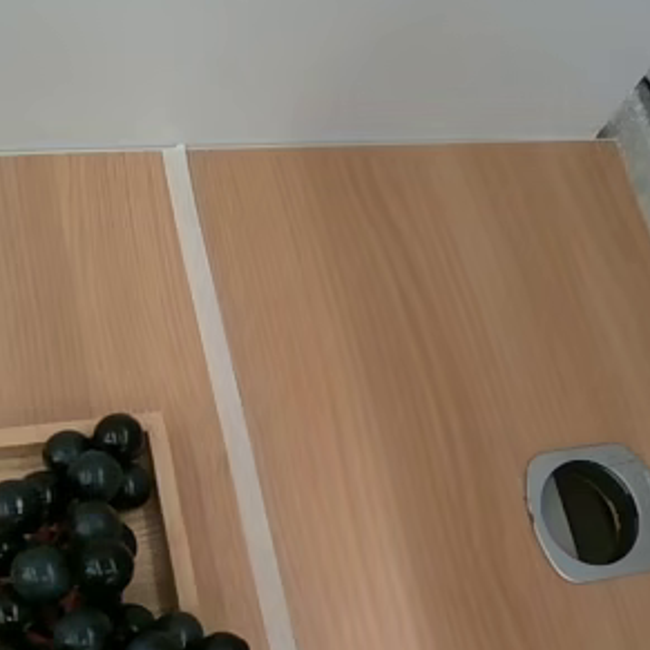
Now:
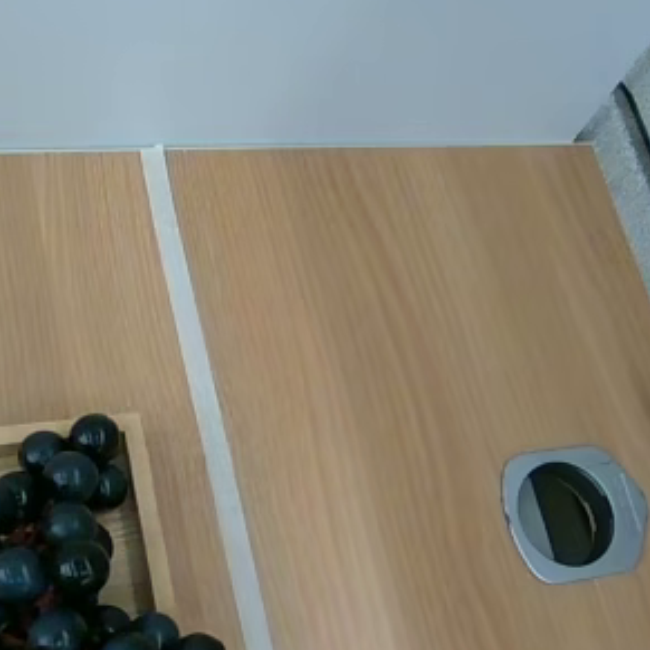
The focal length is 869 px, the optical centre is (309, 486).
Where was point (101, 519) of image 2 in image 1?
[125, 518]
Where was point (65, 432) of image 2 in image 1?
[89, 431]
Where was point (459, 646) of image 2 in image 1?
[482, 645]
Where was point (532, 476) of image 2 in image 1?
[556, 474]
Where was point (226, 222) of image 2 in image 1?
[248, 221]
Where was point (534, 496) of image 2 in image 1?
[558, 494]
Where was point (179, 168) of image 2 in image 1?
[201, 167]
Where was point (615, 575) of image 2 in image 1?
[640, 574]
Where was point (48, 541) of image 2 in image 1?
[72, 540]
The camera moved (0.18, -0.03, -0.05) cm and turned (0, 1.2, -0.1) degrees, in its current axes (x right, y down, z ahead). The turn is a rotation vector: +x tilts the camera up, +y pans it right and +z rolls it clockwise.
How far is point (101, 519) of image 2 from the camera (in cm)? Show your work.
In image 1: (125, 518)
Lens distortion: small
With the camera's turn undone = (125, 518) rotated by (0, -1.2, 0.1) degrees = (106, 518)
Parallax in x = 106 - 101 = 5 px, too small to triangulate
Depth by eye ≈ 37.2 cm
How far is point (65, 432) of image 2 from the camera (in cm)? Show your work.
In image 1: (89, 431)
Lens distortion: small
With the camera's turn undone = (89, 431) rotated by (0, -1.2, 0.1) degrees = (70, 430)
Parallax in x = 70 - 65 = 5 px, too small to triangulate
Depth by eye ≈ 36.7 cm
